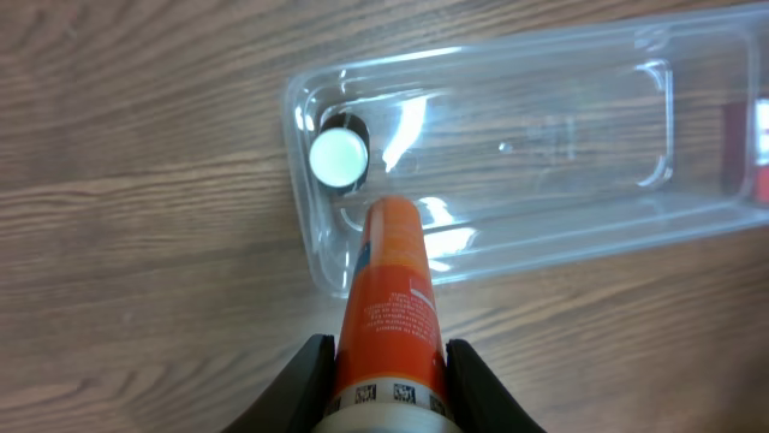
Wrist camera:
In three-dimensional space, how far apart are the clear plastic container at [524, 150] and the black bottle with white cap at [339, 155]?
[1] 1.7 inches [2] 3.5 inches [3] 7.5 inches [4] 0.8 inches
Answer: 3
